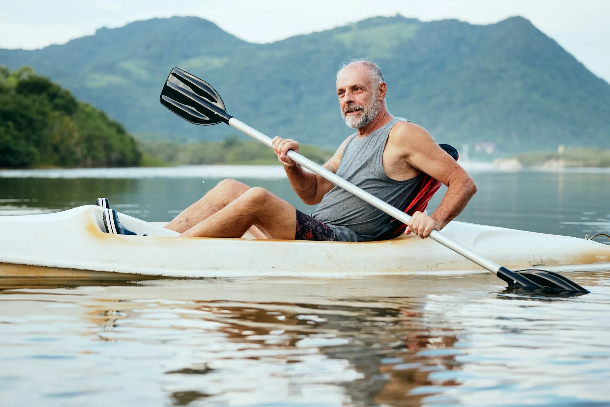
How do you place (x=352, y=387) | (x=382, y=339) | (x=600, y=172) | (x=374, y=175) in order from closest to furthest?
(x=352, y=387), (x=382, y=339), (x=374, y=175), (x=600, y=172)

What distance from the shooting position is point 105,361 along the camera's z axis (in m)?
2.95

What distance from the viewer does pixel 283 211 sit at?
15.9 ft

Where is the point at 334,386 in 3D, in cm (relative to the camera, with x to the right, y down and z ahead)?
(11, 68, 269)

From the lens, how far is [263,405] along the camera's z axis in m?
2.51

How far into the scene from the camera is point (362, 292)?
4.59m

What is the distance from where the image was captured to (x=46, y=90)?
68.2 m

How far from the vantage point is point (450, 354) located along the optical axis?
3.14 metres

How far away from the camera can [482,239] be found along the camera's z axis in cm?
552

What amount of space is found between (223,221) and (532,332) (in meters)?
2.22

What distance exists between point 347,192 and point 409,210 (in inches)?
17.3

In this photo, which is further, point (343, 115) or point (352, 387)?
point (343, 115)

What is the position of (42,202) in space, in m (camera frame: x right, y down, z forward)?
(-5.09, -0.02, 14.09)

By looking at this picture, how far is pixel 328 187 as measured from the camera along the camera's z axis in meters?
5.47

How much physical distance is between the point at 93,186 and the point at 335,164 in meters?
18.4

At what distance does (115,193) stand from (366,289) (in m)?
14.1

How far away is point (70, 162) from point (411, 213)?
61.8 m

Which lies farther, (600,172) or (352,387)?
(600,172)

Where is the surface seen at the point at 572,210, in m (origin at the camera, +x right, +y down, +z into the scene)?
(4.97, 0.13, 13.47)

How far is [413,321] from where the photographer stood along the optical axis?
376 cm

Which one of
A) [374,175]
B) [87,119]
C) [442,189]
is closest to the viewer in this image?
[374,175]

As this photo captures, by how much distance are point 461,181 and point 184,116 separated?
255 cm

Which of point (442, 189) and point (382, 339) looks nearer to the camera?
point (382, 339)
